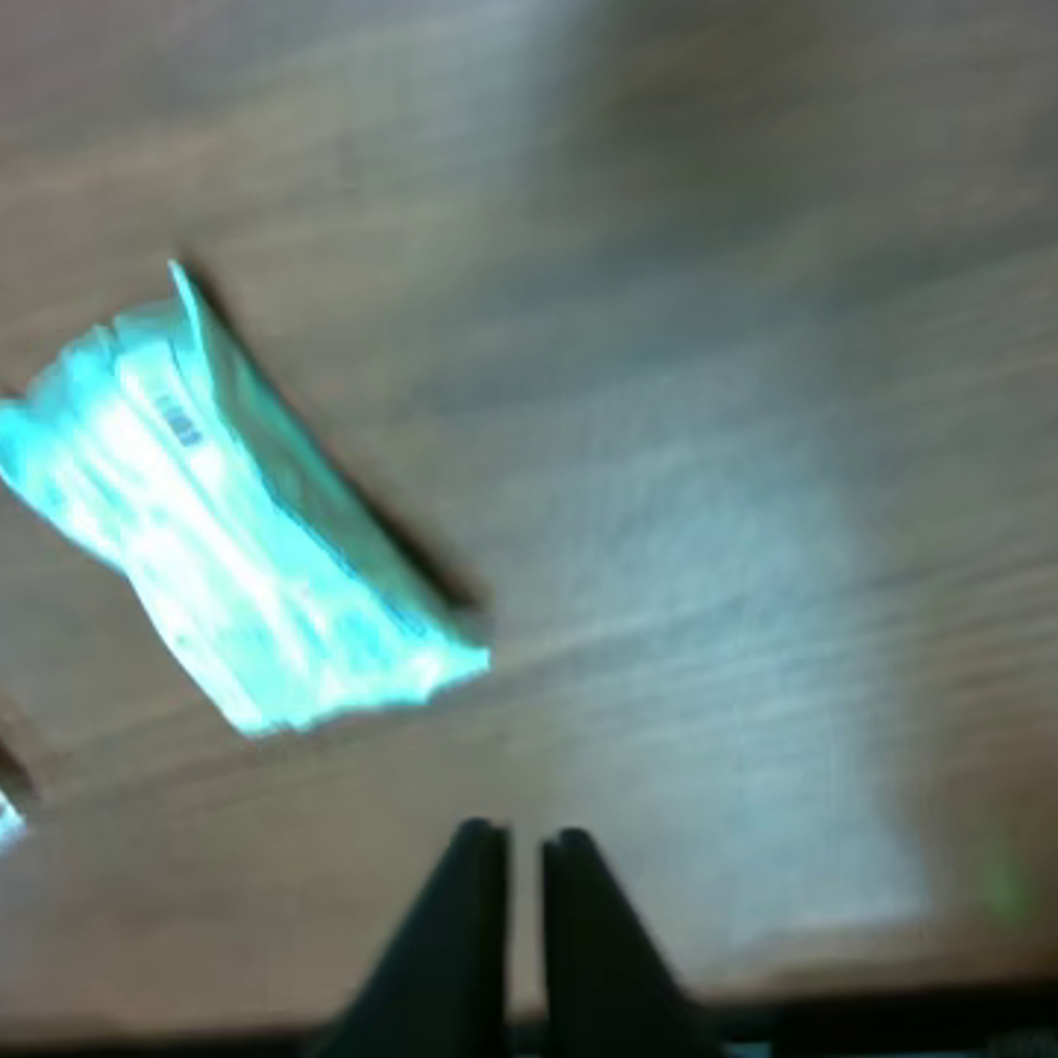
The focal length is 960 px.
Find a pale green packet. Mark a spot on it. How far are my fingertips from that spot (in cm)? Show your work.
Where the fingertips would meet: at (533, 874), depth ≈ 9.5 cm
Pale green packet: at (148, 445), depth ≈ 23.4 cm
Forward = object depth - fingertip depth = 23.4 - 9.5 = 13.9 cm
Right of the fingertips ≈ -9.5 cm
Down from the fingertips ≈ -5.4 cm
Distance = sqrt(forward^2 + right^2 + down^2) = sqrt(13.9^2 + (-9.5)^2 + (-5.4)^2) = 17.7 cm
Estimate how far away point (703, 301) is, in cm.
21.9
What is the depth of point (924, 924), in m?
0.337
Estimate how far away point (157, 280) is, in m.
0.232
